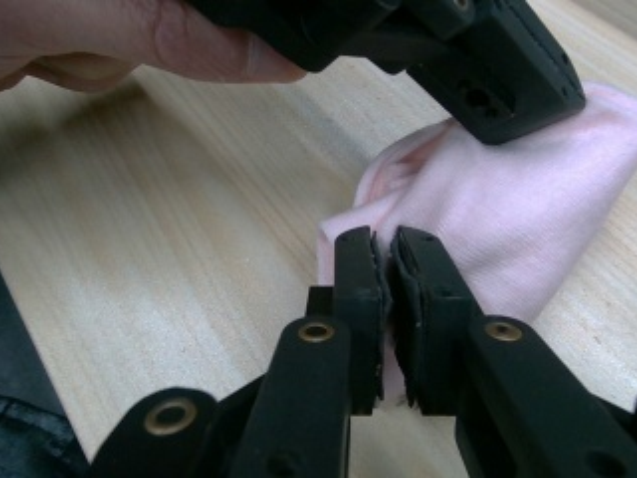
Quick one: the surface at (331, 174) nearer the lens than the surface at (572, 168)? True or false?
False
how far apart the pink cloth seen at (510, 200) and the surface at (568, 321)
(in inches) No need to be exact.
Roughly 2 inches
How far back from the lens is the pink cloth seen at (510, 200), in inches? No need to be exact.
Roughly 3 inches
Has the surface at (568, 321) got more than 9.5 inches of space between it and the camera? True or false?
False
From the camera's point of view, is the surface at (442, 138) or the surface at (58, 377) farther away?
The surface at (58, 377)
How long would a straight line from the surface at (180, 345) to the surface at (331, 174) be, in inches? No need to be exact.
Roughly 3 inches
